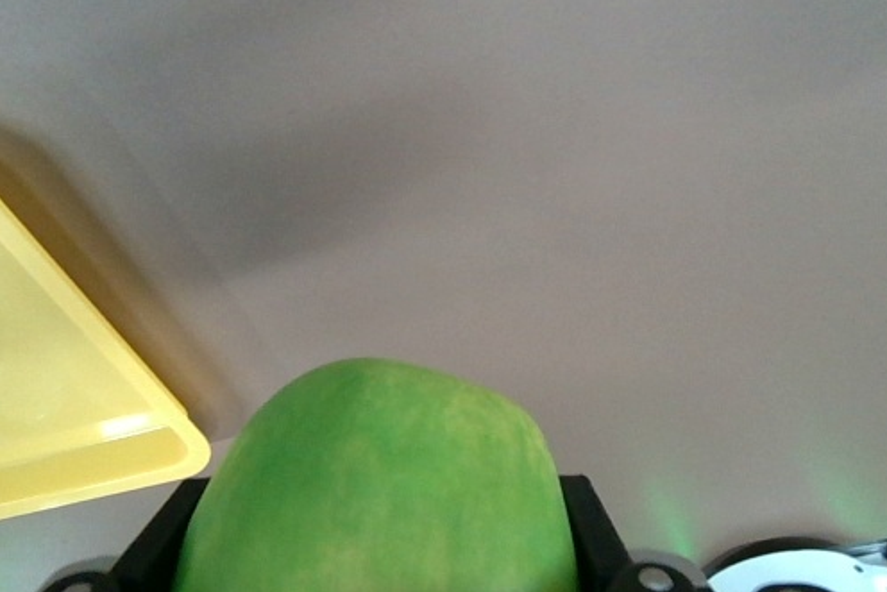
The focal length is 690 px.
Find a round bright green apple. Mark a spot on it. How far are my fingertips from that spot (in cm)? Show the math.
Where the fingertips would meet: at (386, 498), depth ~ 16.4 cm
Round bright green apple: at (378, 530), depth ~ 10.3 cm
Ahead = object depth - fingertip depth = 10.3 - 16.4 = -6.1 cm
Right of the fingertips ~ 0.3 cm
Down from the fingertips ~ -1.7 cm
Straight-line distance = sqrt(ahead**2 + right**2 + down**2) = sqrt((-6.1)**2 + 0.3**2 + (-1.7)**2) = 6.3 cm
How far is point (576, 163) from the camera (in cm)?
35.0
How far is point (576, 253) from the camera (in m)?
0.39
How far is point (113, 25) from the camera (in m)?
0.30
